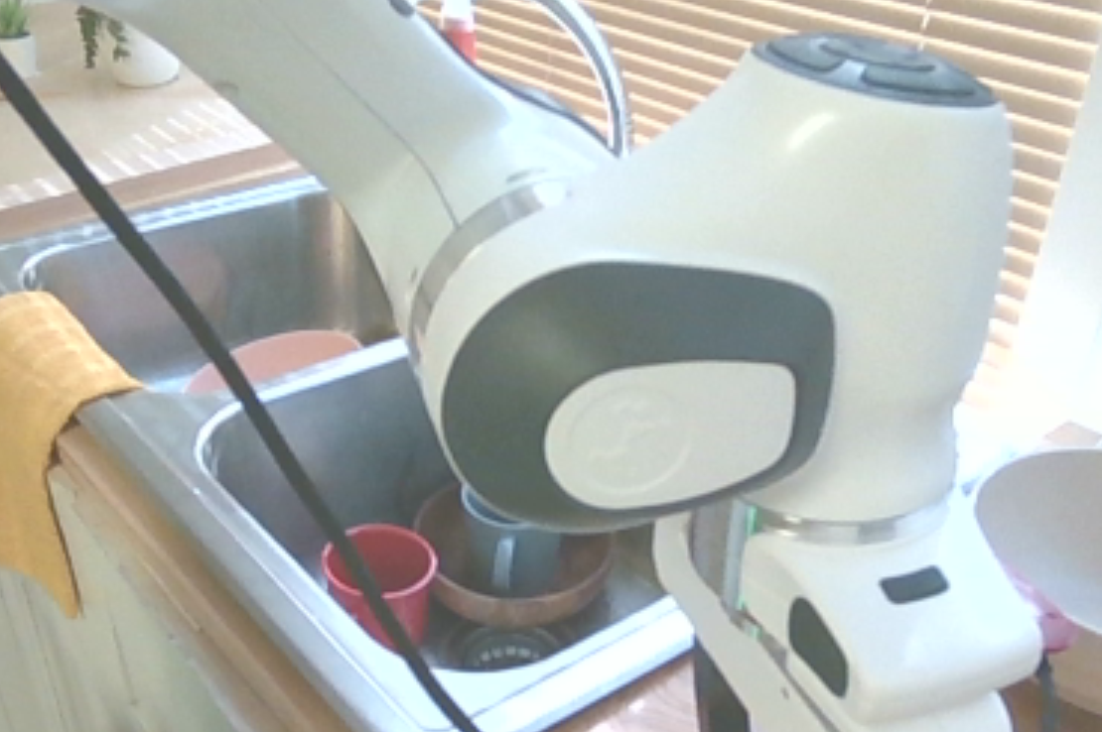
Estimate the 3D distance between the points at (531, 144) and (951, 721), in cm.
22.2
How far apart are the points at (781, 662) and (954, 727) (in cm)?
8.0
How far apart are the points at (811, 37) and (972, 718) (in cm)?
20.8
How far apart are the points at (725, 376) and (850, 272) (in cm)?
4.8
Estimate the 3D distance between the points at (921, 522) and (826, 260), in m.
0.102
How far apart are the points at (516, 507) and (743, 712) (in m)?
0.240
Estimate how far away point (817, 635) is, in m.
0.363
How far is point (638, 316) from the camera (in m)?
0.297
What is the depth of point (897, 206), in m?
0.308
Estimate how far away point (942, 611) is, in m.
0.358
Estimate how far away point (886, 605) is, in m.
0.359
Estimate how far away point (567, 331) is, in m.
0.298
